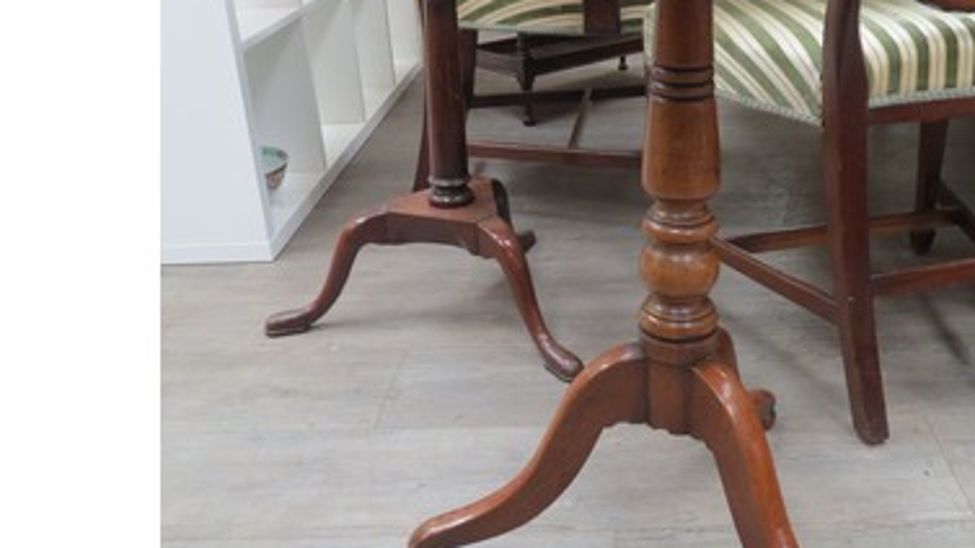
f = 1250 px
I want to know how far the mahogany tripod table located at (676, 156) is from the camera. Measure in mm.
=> 1096 millimetres or so.
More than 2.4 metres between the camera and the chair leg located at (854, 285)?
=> no
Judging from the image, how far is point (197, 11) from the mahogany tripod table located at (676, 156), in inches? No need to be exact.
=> They're about 38 inches apart.
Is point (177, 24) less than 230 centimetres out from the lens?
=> yes
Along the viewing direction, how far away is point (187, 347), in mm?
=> Point (187, 347) sits about 1641 millimetres away.
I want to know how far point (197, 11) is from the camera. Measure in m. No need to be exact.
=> About 1.77 metres.
